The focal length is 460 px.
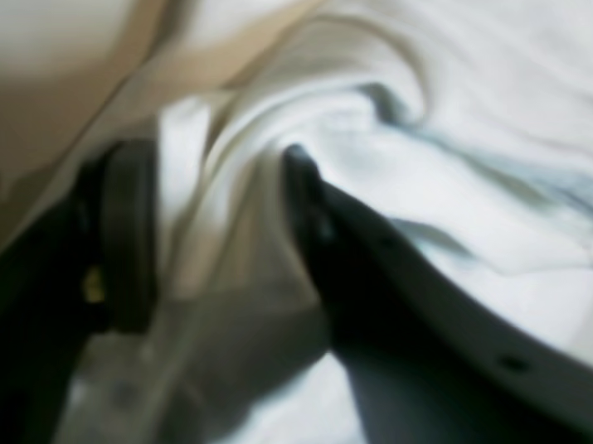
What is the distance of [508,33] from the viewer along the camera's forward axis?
0.455ft

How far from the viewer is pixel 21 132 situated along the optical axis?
136 millimetres

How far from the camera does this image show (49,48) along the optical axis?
0.13 m

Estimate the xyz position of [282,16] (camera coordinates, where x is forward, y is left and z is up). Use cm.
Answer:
(12.6, 0.4, 5.7)

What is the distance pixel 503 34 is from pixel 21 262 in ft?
0.45

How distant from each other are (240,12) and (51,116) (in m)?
0.07

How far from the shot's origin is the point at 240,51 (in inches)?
4.85

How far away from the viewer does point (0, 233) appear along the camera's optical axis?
13.9 centimetres

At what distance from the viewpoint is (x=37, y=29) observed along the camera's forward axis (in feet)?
0.43

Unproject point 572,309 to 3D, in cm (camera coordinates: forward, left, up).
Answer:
(19.4, -10.2, -3.3)

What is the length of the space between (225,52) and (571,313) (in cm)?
16.2

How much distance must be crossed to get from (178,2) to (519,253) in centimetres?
13.5

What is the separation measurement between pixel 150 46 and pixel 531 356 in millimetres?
132

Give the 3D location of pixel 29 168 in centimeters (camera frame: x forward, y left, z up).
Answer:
(13.8, 8.9, 1.8)

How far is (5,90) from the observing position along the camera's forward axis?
13.2cm

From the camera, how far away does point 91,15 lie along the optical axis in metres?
0.14

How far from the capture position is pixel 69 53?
136 mm
